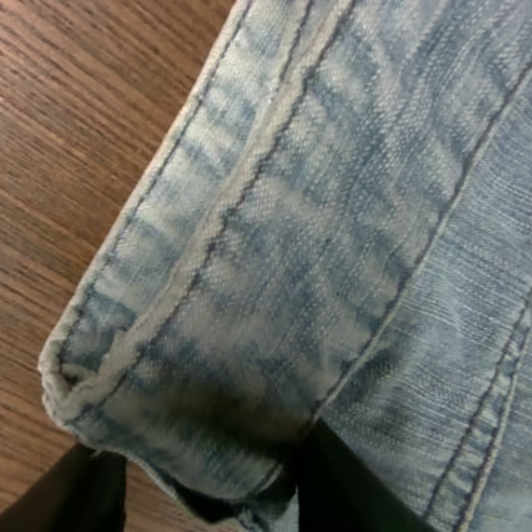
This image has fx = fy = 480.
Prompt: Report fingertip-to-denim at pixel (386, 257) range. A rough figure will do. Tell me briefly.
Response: 2in from the fingertips.

